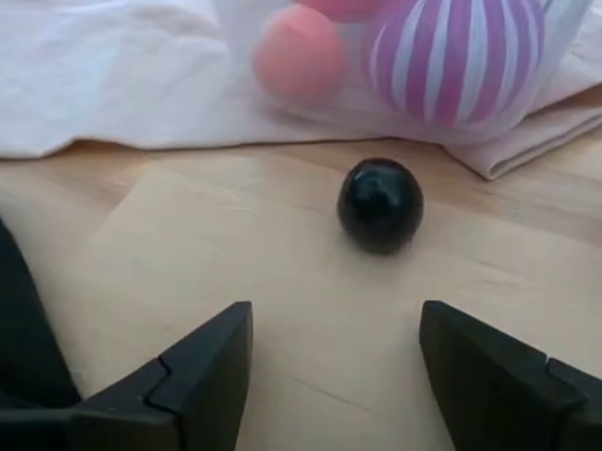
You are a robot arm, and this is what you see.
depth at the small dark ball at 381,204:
11 cm.
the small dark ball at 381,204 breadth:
2 cm.
